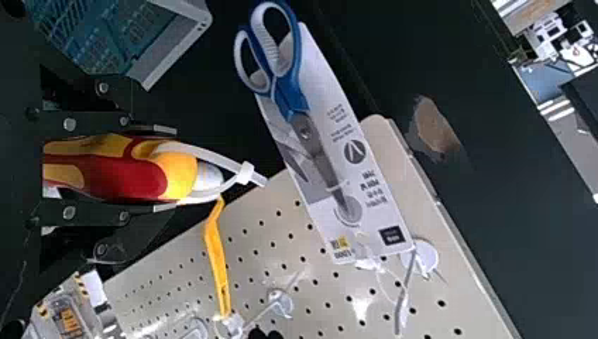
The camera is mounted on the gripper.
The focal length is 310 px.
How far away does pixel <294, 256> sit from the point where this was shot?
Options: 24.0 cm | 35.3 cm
35.3 cm
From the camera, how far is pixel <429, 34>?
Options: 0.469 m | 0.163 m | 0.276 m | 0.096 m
0.276 m
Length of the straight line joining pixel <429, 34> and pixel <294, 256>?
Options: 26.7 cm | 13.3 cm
26.7 cm
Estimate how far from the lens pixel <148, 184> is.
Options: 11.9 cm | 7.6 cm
11.9 cm
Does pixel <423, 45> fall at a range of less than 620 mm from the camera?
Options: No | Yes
Yes
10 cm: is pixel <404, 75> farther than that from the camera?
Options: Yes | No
Yes
